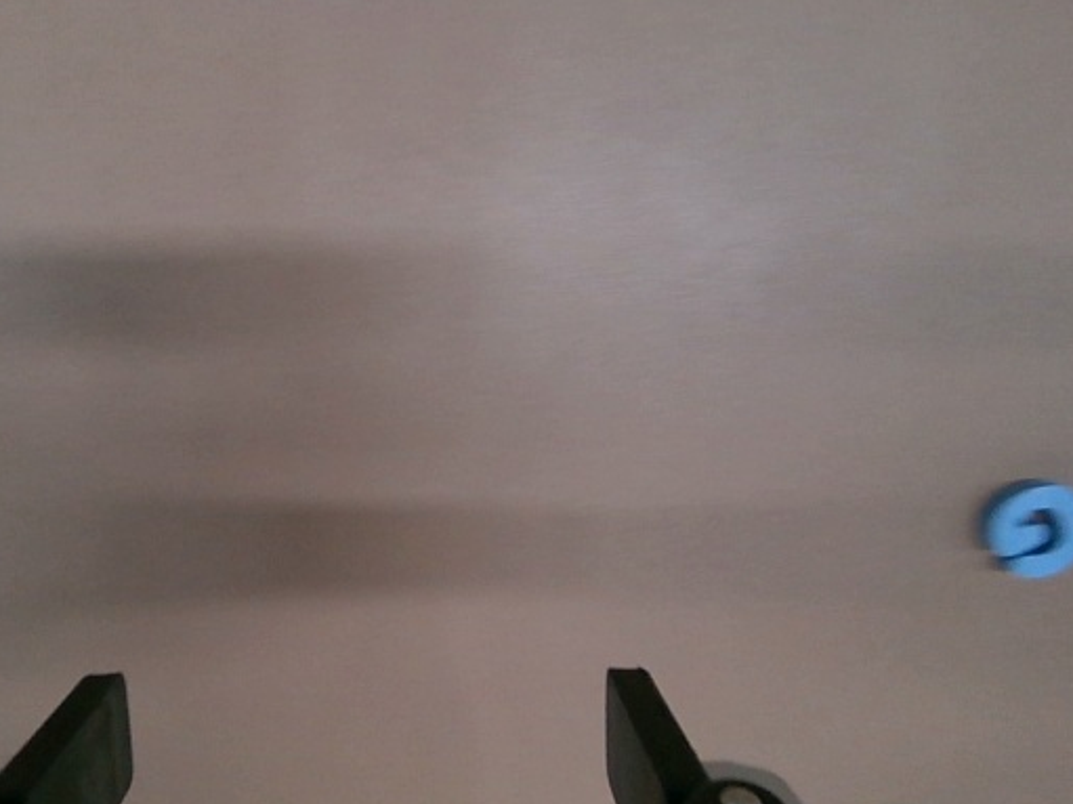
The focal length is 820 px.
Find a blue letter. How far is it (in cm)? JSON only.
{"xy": [1034, 527], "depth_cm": 26.8}
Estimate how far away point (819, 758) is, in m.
0.285
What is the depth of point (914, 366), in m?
0.263
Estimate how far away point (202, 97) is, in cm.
24.5
